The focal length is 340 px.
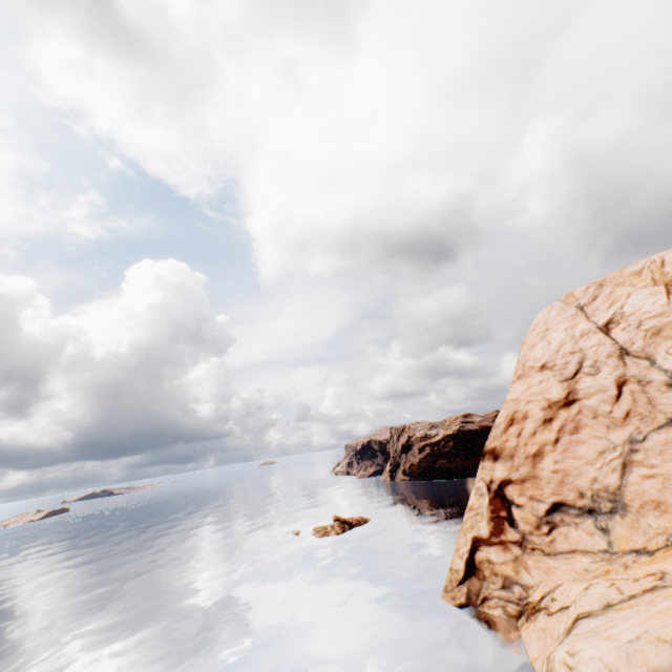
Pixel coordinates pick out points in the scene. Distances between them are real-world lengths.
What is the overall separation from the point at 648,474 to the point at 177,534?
8050cm

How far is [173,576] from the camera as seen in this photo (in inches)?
1815

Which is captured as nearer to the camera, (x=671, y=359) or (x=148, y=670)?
(x=148, y=670)

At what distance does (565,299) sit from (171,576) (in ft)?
208

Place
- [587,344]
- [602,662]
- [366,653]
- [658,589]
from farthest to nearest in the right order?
[587,344] > [366,653] > [658,589] > [602,662]

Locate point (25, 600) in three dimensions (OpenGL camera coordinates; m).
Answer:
(-42.54, -36.20, -46.06)

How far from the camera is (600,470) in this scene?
29.7m

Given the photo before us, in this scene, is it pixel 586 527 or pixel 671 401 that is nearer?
pixel 671 401

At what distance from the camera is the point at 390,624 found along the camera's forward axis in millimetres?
27062

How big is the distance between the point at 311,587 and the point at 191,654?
501 inches

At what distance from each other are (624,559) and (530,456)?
11.2m

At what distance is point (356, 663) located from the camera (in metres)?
23.1

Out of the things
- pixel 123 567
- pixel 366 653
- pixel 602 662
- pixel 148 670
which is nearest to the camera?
pixel 602 662

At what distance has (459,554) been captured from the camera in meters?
31.1

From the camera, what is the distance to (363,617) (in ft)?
93.9

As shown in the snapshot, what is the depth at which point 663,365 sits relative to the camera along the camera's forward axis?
28.5 m

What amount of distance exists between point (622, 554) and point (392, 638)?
61.5 ft

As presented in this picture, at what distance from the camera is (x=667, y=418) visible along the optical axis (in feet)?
88.8

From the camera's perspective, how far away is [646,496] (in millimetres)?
25781

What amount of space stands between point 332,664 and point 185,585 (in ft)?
91.7

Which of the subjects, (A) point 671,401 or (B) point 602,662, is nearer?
(B) point 602,662

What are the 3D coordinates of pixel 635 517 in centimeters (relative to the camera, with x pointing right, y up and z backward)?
(2325, -1405, -2606)

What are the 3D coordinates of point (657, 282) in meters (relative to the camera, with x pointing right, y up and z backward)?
(29.59, 4.87, -30.89)
